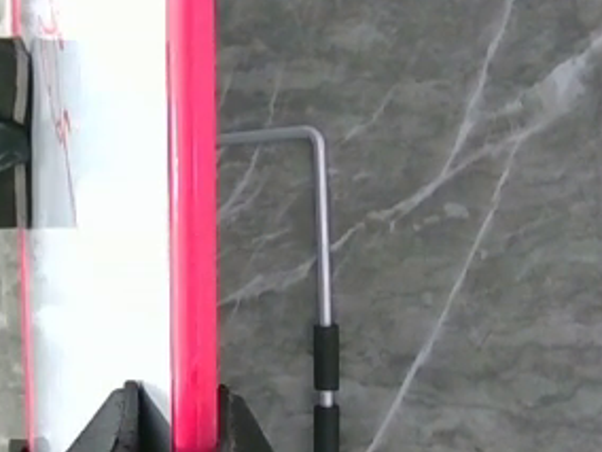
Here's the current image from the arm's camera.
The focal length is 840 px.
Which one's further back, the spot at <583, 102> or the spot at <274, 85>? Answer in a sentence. Of the spot at <583, 102> and the spot at <274, 85>, the one farther from the camera is the spot at <274, 85>.
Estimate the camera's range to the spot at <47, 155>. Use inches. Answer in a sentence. The range from the camera to the spot at <47, 155> is 10.4 inches.
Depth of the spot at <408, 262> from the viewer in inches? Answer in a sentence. The camera sees the spot at <408, 262> at a depth of 12.5 inches.
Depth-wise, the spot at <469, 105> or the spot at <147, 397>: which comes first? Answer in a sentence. Looking at the spot at <469, 105> and the spot at <147, 397>, what sits nearer the lens is the spot at <147, 397>.
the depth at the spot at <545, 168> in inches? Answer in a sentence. The camera sees the spot at <545, 168> at a depth of 11.6 inches.
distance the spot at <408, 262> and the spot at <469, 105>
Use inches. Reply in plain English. Straight-line distance, the spot at <408, 262> to the spot at <469, 105>: 2.4 inches.
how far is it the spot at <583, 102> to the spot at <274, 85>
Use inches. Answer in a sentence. Measured point to point, the spot at <583, 102> and the spot at <274, 85> are 4.6 inches apart.
